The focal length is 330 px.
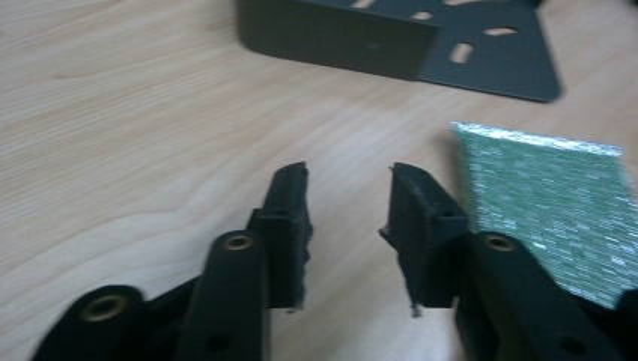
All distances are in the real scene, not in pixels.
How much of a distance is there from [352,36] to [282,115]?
6.0cm

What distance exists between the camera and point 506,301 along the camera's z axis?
0.183 ft

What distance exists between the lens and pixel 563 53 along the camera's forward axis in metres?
0.24

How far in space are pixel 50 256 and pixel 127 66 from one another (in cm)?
11.3

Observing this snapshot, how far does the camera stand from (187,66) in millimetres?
196

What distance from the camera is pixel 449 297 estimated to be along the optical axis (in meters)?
0.08

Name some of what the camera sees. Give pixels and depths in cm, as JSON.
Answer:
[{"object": "board", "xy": [542, 203], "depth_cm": 16.1}]

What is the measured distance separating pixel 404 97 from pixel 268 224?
0.16m

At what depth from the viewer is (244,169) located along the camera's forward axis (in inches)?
6.56

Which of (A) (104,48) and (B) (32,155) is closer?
(B) (32,155)

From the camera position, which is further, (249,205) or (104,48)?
(104,48)

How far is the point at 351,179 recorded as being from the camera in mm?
170

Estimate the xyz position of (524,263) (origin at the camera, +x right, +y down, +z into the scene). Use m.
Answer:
(0.041, 0.016, 0.064)

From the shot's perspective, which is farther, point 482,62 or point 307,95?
point 482,62

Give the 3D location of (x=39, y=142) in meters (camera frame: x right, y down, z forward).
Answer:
(-0.140, -0.019, 0.162)

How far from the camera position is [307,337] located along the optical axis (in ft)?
0.43

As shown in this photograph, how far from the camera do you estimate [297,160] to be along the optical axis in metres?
0.17

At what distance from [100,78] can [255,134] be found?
0.10 m
